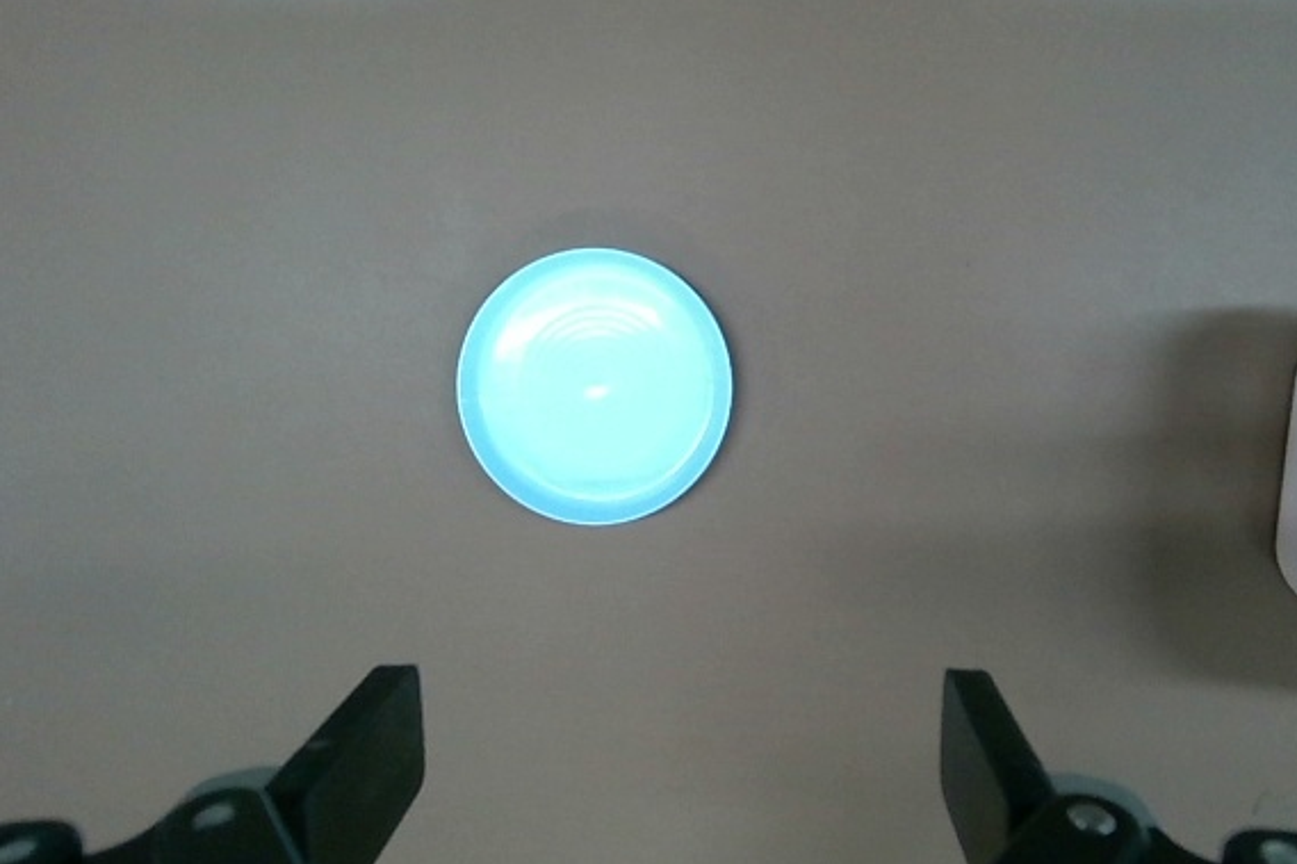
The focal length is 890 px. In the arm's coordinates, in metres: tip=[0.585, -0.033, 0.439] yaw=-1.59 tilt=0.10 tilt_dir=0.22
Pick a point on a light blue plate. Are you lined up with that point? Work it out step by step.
Light blue plate: at (596, 381)
Spot straight below the gripper: (740, 484)
Offset right in the image ≈ -0.096 m
Offset up in the image ≈ 0.071 m
Image right, in the arm's axes = (cos(yaw), sin(yaw)) = (cos(-1.59), sin(-1.59)) = (-0.019, -1.000)
Image up, in the arm's axes = (-sin(yaw), cos(yaw)) = (1.000, -0.019)
Move = offset right × image right + offset up × image up = -0.096 × (-0.019, -1.000) + 0.071 × (1.000, -0.019) = (0.073, 0.095) m
New position = tip + move = (0.585, -0.033) + (0.073, 0.095) = (0.658, 0.062) m
Distance to move = √(0.073² + 0.095²) = 0.120 m
Lined up (within 0.02 m)? 0.120 ≥ 0.02, so no
